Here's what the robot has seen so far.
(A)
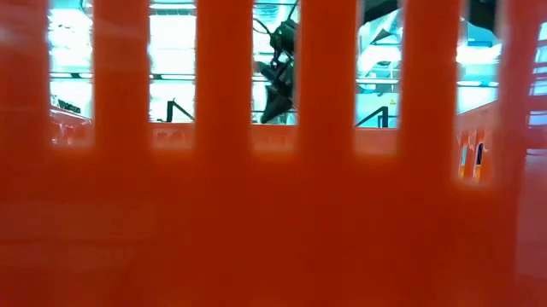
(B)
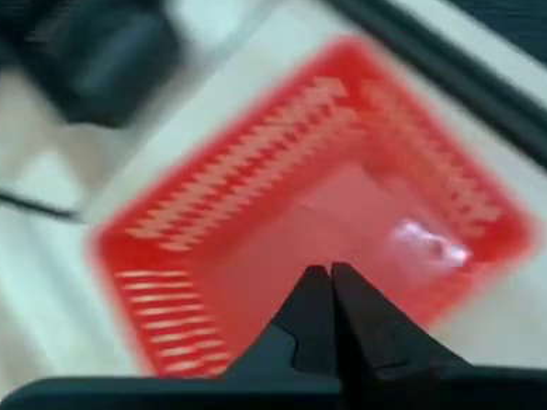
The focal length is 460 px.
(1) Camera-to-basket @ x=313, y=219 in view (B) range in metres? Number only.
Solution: 0.267
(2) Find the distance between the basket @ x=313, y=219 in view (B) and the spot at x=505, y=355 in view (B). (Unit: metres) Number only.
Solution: 0.121
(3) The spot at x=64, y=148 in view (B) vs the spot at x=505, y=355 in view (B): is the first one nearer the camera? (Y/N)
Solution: N
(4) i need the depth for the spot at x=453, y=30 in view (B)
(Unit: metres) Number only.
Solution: 0.269
